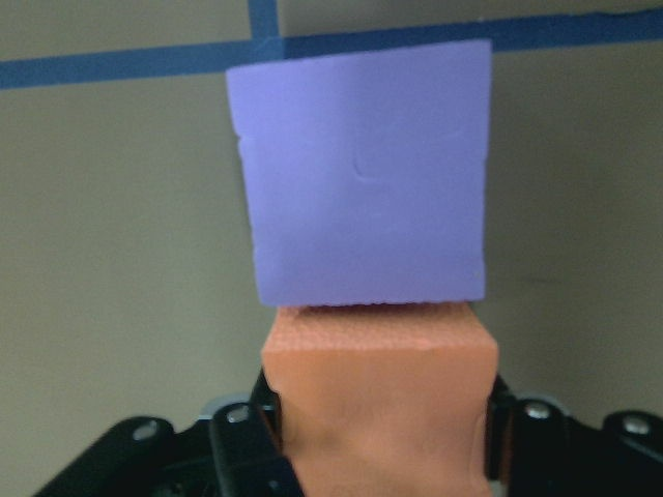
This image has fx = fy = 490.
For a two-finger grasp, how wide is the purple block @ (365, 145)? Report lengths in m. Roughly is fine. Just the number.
0.06
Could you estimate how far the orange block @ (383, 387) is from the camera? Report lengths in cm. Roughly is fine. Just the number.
13
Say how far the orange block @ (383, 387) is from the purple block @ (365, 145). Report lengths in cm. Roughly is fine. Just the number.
6
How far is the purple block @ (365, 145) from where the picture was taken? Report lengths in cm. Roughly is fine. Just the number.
11
